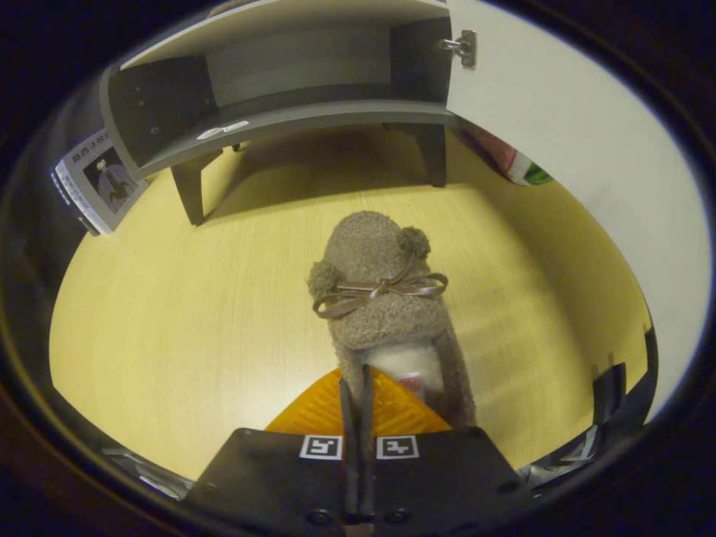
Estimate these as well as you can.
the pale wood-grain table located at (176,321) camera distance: 20.3 centimeters.
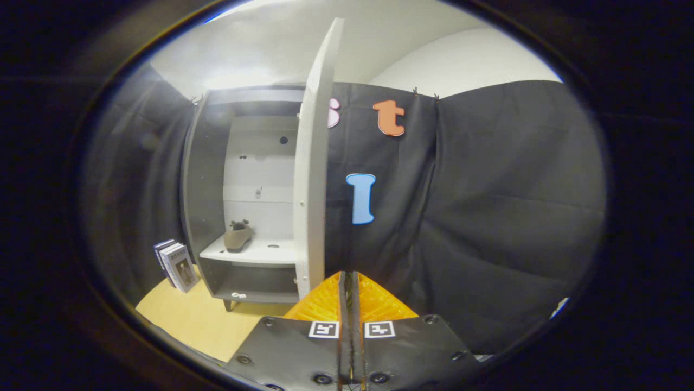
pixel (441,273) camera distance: 83.5 centimeters.
